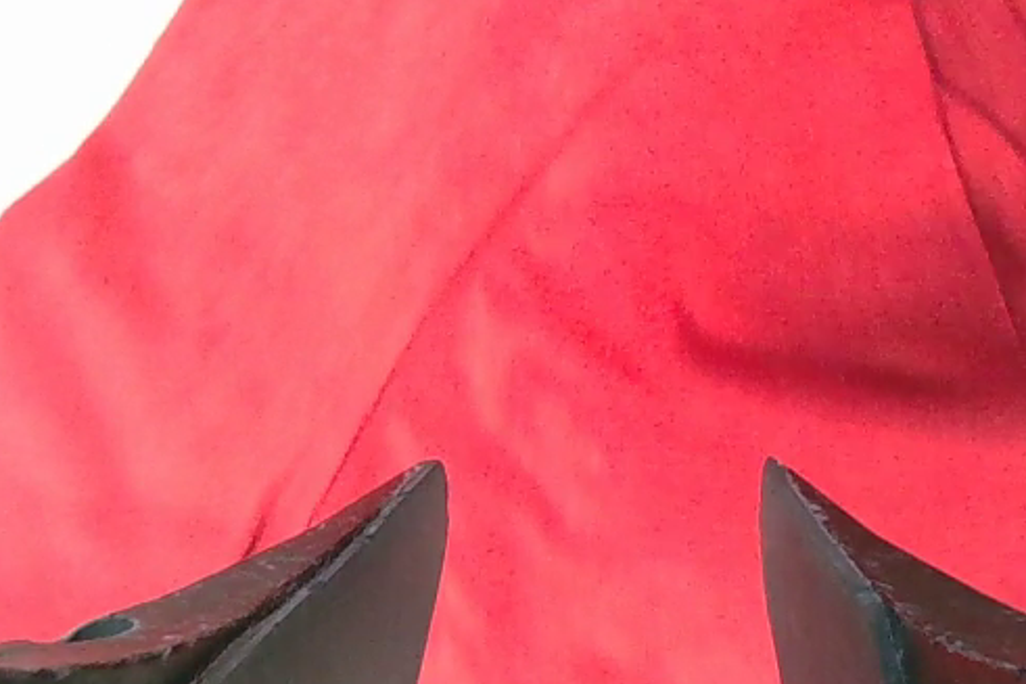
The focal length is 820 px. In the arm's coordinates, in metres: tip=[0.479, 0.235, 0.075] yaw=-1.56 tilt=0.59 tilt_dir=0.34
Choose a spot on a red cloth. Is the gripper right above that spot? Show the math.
Red cloth: pixel (600, 197)
Going straight down, the gripper lands at: (661, 381)
Gap right in the image ≈ -0.014 m
Gap up in the image ≈ 0.045 m
Image right, in the arm's axes = (cos(yaw), sin(yaw)) = (cos(-1.56), sin(-1.56)) = (0.011, -1.000)
Image up, in the arm's axes = (-sin(yaw), cos(yaw)) = (1.000, 0.011)
Move = gap right * image right + gap up * image up = -0.014 * (0.011, -1.000) + 0.045 * (1.000, 0.011) = (0.045, 0.014) m
Target = tip + move = (0.479, 0.235) + (0.045, 0.014) = (0.524, 0.249) m
Distance to move = sqrt(0.045^2 + 0.014^2) = 0.047 m
Lined up (within 0.02 m)? 0.047 >= 0.02, so no
